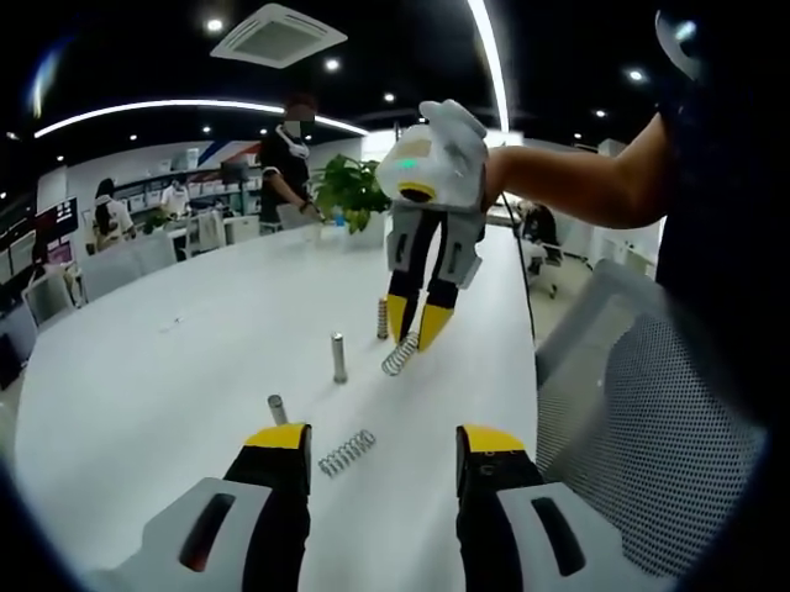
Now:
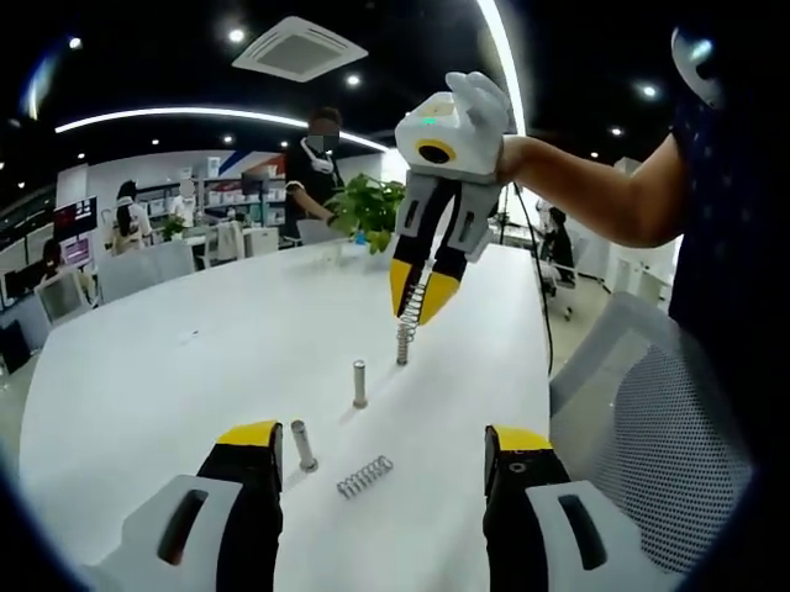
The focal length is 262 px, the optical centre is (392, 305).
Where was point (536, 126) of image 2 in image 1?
[519, 109]
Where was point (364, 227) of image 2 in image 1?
[343, 207]
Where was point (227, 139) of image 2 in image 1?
[205, 130]
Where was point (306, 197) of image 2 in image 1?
[282, 183]
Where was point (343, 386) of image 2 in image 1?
[323, 362]
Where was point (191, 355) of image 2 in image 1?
[174, 343]
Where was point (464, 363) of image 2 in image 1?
[447, 335]
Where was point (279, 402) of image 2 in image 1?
[263, 384]
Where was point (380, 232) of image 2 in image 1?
[359, 211]
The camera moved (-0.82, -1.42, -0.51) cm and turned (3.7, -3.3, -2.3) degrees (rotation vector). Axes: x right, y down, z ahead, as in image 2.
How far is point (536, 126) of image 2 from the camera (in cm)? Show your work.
In image 1: (519, 109)
Lens distortion: too large to triangulate
Depth by eye ≈ 334.6 cm
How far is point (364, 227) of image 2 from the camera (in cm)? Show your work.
In image 1: (343, 207)
Lens distortion: small
With the camera's turn undone = (343, 207) rotated by (-3.7, 3.3, 2.3) degrees = (363, 225)
Disparity in y = 225 − 227 = -2 px, too small to triangulate
Depth by eye ≈ 79.9 cm
